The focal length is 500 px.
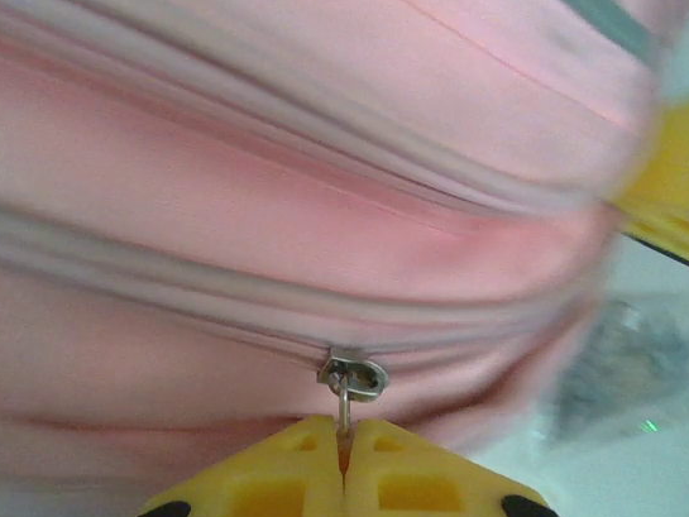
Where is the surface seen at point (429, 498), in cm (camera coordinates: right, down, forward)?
(1.3, 3.6, 7.3)

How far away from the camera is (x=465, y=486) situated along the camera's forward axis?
69mm

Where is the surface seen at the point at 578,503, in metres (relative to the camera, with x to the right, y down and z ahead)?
(0.133, 0.140, 0.282)

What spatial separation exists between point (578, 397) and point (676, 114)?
0.20m

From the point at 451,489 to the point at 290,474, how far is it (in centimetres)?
2.3

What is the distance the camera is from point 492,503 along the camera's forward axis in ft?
0.21

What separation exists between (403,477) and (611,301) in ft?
0.88

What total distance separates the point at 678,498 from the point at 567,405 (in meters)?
0.14

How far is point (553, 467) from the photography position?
0.27m

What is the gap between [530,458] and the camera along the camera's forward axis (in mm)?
262

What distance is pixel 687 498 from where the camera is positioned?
340mm

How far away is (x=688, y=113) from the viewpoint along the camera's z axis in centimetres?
12.6

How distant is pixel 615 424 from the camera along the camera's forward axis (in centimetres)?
29.8

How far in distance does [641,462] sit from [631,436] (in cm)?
2.1

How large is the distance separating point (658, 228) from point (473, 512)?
121mm

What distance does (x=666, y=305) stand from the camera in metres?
0.33

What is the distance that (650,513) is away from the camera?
31.9 centimetres

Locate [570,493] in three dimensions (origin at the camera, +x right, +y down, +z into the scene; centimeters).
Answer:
(12.7, 13.2, 27.8)
